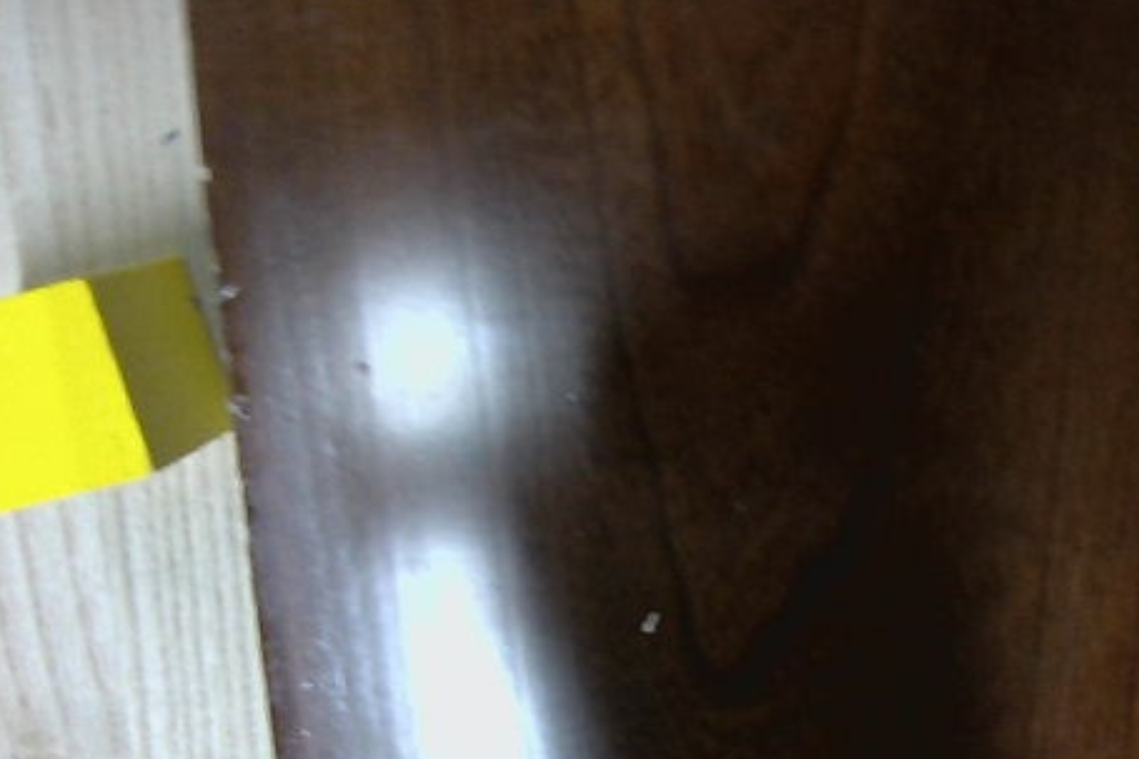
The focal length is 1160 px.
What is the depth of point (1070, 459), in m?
0.248
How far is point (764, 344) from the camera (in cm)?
24.0
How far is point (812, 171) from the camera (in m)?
0.232
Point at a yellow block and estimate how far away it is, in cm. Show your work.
Position in the image: (71, 387)
Endpoints: (49, 285), (100, 487)
Apparent size = √((100 - 49)² + (487 - 285)²) = 208 px
Physical size ≈ 4.9 cm
Depth = focal length × physical size / apparent size = 1160 × 4.9 / 208 = 27.3 cm
